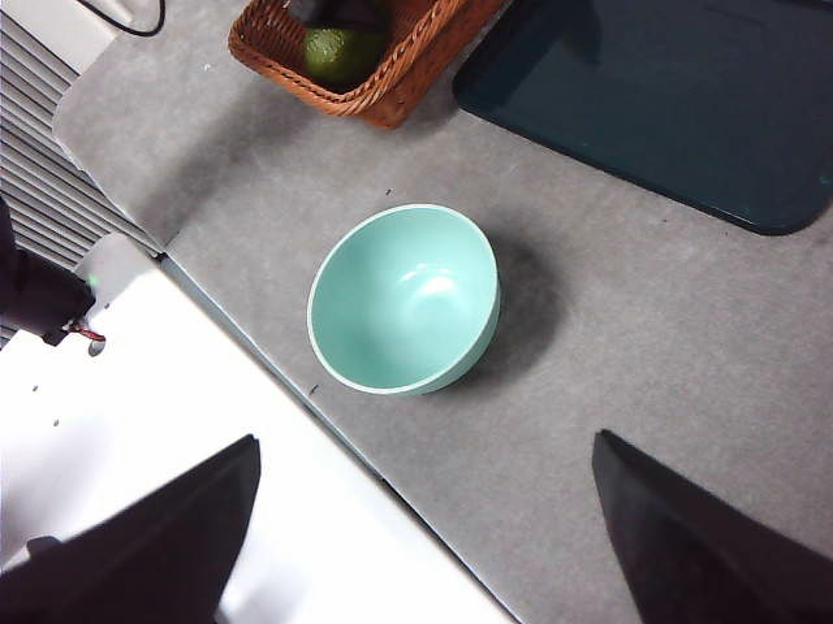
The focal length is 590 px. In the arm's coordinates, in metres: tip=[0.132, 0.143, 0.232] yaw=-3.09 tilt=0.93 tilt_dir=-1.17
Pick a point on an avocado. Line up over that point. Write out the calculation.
Avocado: pixel (336, 53)
Spot straight below the gripper: (600, 549)
Error right in the picture ≈ -0.144 m
Error up in the picture ≈ 0.357 m
Picture right, in the arm's axes = (cos(yaw), sin(yaw)) = (cos(-3.09), sin(-3.09)) = (-0.999, -0.052)
Picture up, in the arm's axes = (-sin(yaw), cos(yaw)) = (0.052, -0.999)
Move = error right × picture right + error up × picture up = -0.144 × (-0.999, -0.052) + 0.357 × (0.052, -0.999) = (0.162, -0.349) m
Target = tip + move = (0.132, 0.143) + (0.162, -0.349) = (0.294, -0.206) m
Distance to move = √(0.162² + (-0.349)²) = 0.385 m
Lined up to begin with (within 0.02 m)? 0.385 ≥ 0.02, so no
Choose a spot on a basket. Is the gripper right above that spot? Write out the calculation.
Basket: pixel (392, 81)
Spot straight below the gripper: (600, 549)
Error right in the picture ≈ -0.088 m
Error up in the picture ≈ 0.292 m
Picture right, in the arm's axes = (cos(yaw), sin(yaw)) = (cos(-3.09), sin(-3.09)) = (-0.999, -0.052)
Picture up, in the arm's axes = (-sin(yaw), cos(yaw)) = (0.052, -0.999)
Move = error right × picture right + error up × picture up = -0.088 × (-0.999, -0.052) + 0.292 × (0.052, -0.999) = (0.103, -0.287) m
Target = tip + move = (0.132, 0.143) + (0.103, -0.287) = (0.235, -0.144) m
Distance to move = √(0.103² + (-0.287)²) = 0.305 m
Lined up (within 0.02 m)? 0.305 ≥ 0.02, so no
